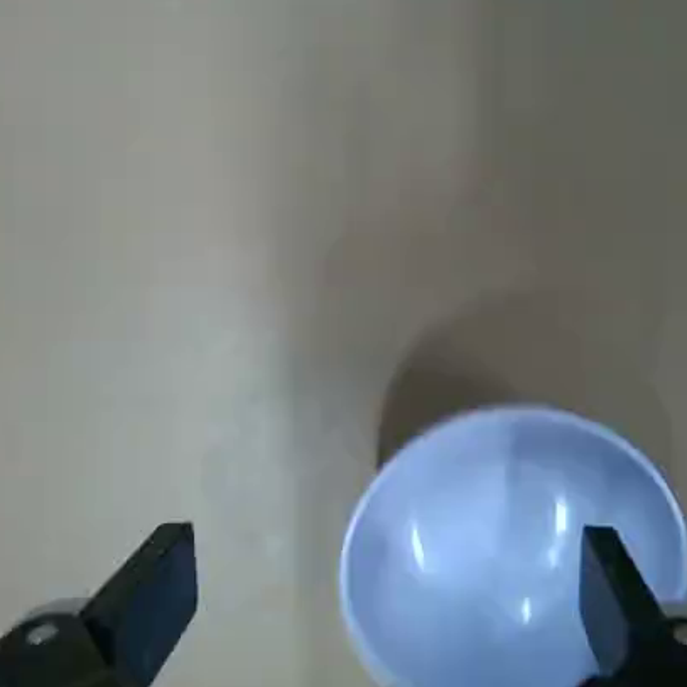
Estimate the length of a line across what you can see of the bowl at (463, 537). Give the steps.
Physical size ≈ 13.3 cm
Edge pixels: (370, 673), (631, 446)
Size in the image = √((631 − 370)² + (673 − 446)²) = 346 px
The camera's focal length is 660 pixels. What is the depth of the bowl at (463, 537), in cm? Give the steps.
Distance = focal length × physical size / size in the image = 660 × 13.3 / 346 = 25.4 cm
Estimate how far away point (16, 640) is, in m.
0.095
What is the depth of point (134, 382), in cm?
27.6
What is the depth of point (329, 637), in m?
0.298
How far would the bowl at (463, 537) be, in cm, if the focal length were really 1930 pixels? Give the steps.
Distance = focal length × physical size / size in the image = 1930 × 13.3 / 346 = 74.2 cm
